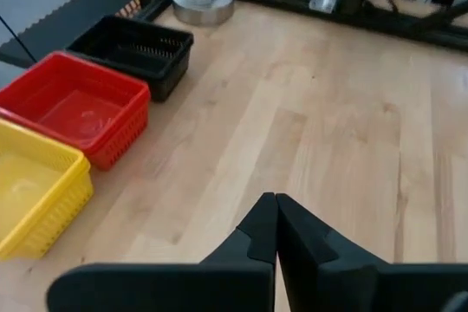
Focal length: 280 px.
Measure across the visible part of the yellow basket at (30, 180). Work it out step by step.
True size ≈ 12.8 cm
Opposite edges: (31, 131), (31, 257)
Size in pixels = 257 − 131 = 126 px
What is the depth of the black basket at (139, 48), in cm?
43.8
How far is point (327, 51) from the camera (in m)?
0.526
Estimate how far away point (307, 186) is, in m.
0.359
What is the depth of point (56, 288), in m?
0.036
